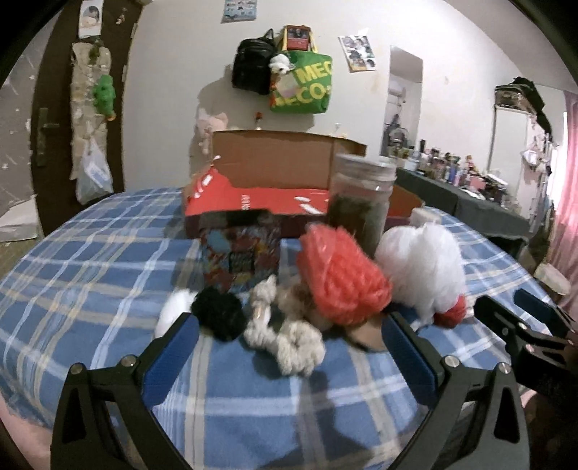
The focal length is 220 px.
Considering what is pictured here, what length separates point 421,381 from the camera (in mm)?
61

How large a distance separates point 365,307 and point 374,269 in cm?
2.7

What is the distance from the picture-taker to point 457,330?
0.16 meters

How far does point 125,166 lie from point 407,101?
4.94 m

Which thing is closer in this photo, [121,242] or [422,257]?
[422,257]

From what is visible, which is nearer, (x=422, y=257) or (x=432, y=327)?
(x=422, y=257)

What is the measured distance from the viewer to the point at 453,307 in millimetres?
163

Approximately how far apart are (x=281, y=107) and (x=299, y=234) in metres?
1.01

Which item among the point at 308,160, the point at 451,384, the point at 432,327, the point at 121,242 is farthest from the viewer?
the point at 308,160

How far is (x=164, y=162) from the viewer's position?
1172 millimetres

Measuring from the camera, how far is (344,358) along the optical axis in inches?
5.67

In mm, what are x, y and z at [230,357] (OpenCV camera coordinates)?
(-41, 73, 137)

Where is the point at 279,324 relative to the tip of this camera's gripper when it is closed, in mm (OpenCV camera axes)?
(-7, 23, 37)

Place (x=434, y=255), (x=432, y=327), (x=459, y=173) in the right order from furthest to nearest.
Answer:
(x=459, y=173), (x=432, y=327), (x=434, y=255)

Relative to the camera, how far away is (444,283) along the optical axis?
0.14 meters

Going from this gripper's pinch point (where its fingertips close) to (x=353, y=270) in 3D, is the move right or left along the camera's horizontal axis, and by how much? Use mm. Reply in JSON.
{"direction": "right", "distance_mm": 42}

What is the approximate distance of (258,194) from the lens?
1.507 feet

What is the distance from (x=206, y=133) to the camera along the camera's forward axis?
1048 millimetres

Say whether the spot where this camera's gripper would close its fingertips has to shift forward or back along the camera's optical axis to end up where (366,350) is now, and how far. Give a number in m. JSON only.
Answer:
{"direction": "forward", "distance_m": 0.020}

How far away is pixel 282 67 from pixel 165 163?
0.91m

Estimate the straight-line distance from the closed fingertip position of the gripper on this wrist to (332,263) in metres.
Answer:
0.04

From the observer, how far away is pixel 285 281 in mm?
220

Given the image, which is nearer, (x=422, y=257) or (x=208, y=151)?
(x=422, y=257)

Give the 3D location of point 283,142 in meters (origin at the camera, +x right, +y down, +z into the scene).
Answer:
(-0.014, -0.245, 0.459)

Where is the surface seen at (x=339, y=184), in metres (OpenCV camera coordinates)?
(0.042, -0.056, 0.176)

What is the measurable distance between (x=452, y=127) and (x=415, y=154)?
53.3 cm

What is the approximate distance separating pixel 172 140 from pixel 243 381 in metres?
1.43
